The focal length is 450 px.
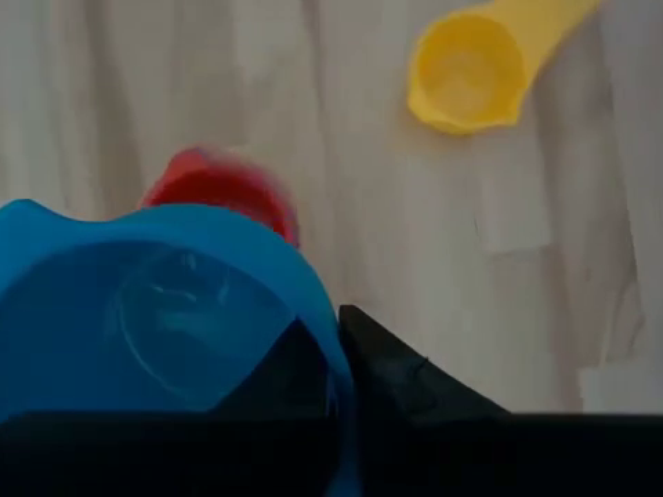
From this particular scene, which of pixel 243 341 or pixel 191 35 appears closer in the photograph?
pixel 243 341

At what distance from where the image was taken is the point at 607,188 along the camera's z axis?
0.29 metres

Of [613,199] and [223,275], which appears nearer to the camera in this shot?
[223,275]

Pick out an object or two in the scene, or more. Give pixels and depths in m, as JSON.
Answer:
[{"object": "red cup", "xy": [224, 195], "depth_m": 0.233}, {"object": "light blue cup", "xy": [145, 332], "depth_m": 0.125}]

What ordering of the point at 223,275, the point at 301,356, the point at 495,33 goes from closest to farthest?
1. the point at 301,356
2. the point at 223,275
3. the point at 495,33

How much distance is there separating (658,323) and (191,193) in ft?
0.96

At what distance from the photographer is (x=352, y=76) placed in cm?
27.7

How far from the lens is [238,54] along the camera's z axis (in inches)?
10.64

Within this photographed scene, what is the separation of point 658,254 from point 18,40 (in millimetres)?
417

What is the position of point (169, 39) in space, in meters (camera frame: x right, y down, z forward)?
(-0.099, -0.128, 0.266)

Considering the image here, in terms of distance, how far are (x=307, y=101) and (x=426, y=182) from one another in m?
0.09

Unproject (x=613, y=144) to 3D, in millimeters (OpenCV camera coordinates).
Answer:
(176, -65, 292)

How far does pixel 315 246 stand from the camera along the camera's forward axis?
0.891ft

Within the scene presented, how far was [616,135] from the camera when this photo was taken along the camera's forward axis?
29.2cm

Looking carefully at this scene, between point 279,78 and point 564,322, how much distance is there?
23.1 cm

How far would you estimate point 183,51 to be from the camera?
0.876 ft

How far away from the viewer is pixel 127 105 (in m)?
0.26

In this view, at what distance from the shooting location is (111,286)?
0.12 m
